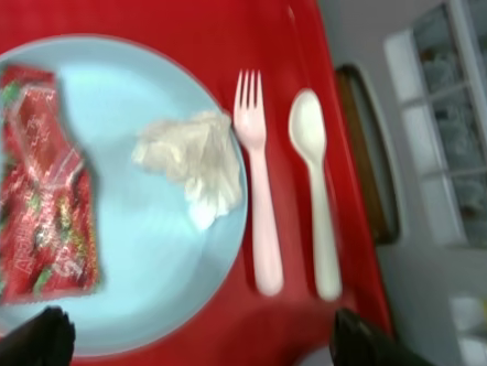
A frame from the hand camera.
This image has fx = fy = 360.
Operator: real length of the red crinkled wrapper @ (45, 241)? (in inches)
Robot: Approximately 5.2 inches.
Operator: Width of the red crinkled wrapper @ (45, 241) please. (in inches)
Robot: The red crinkled wrapper @ (45, 241): about 1.9 inches.
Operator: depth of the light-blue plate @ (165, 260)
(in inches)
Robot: Close to 9.2 inches.
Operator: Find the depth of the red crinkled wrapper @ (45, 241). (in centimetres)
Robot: Roughly 20.3 centimetres from the viewpoint.
